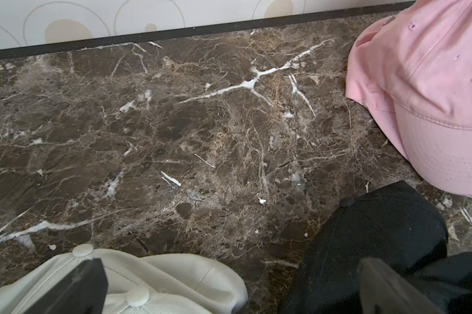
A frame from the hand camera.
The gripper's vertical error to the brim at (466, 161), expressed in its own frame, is 0.09m down.
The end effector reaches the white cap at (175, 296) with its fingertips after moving 0.04m left, 0.09m down and 0.05m forward.
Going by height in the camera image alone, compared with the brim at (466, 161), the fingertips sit lower.
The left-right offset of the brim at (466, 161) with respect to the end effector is 0.27m right.
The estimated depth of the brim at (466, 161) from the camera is 0.30m.
